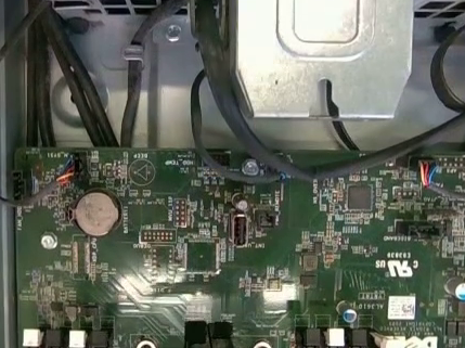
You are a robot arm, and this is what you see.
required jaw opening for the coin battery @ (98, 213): 2.1 centimetres.
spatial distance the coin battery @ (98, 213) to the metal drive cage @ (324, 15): 12.7 centimetres.
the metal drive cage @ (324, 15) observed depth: 11.6 centimetres.
